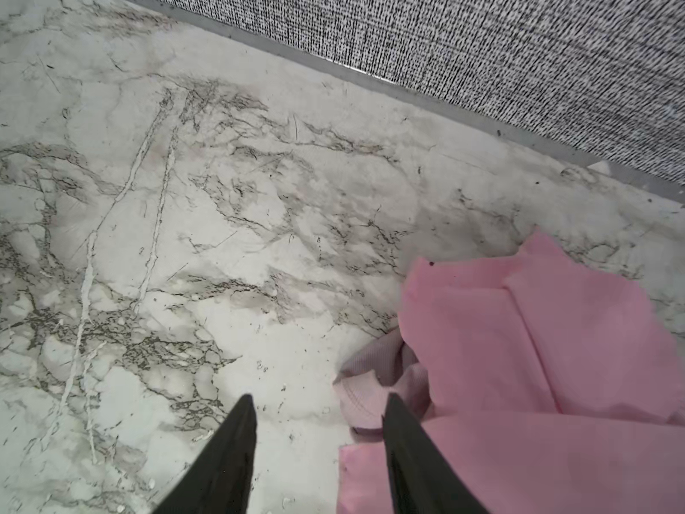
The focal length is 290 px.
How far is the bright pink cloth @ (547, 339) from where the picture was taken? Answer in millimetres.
170 mm.
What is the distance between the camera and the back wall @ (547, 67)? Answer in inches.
10.6 in.
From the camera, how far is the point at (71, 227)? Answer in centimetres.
23.9 cm.
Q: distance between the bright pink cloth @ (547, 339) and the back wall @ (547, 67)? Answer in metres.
0.237 m.
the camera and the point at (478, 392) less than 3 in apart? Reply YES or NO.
NO.
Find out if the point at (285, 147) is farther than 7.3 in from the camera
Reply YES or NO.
YES.
